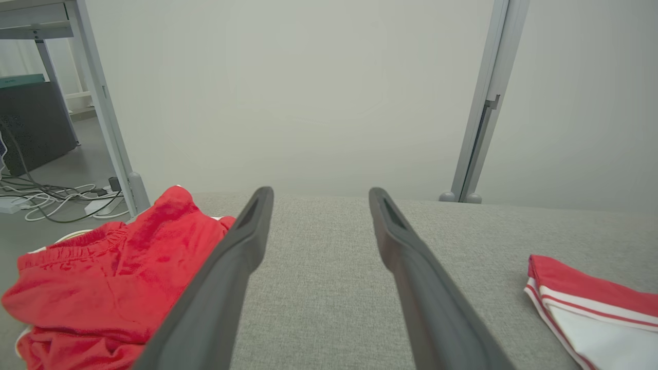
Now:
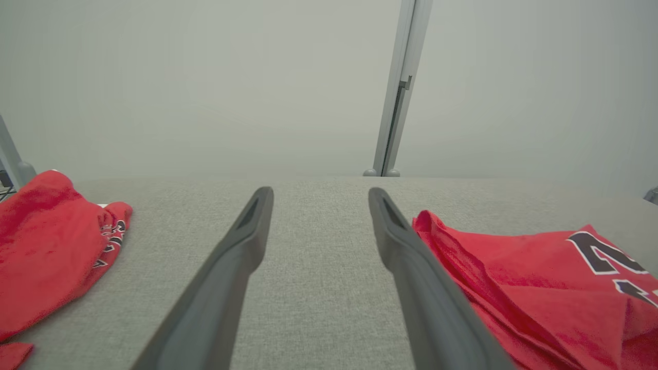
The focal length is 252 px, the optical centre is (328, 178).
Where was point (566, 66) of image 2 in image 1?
out of view
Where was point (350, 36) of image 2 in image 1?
[434, 57]
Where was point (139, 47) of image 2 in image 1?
[237, 76]
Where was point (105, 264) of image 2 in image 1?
hidden
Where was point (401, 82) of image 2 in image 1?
[487, 101]
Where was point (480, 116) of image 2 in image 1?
[581, 137]
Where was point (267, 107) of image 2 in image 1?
[345, 128]
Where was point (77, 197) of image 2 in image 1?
[195, 210]
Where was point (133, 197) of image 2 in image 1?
[237, 212]
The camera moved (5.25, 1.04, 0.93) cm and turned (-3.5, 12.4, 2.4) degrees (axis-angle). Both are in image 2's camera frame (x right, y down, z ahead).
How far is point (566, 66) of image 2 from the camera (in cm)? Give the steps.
Same point in image 1: out of view, so can't triangulate
Depth ≈ 64.5 cm
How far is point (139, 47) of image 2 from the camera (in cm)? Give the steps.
Same point in image 1: (237, 76)
Lens distortion: too large to triangulate
Depth ≈ 55.7 cm
